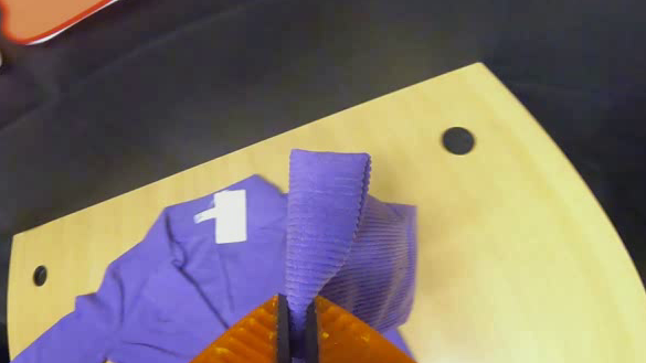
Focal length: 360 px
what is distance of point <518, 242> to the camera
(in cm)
40.7 cm
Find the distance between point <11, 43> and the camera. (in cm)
20.5 cm
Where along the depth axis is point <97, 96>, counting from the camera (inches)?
13.0 in
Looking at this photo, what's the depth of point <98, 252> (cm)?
53.2 cm
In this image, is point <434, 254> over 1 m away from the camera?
Nope
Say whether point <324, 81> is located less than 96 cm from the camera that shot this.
Yep
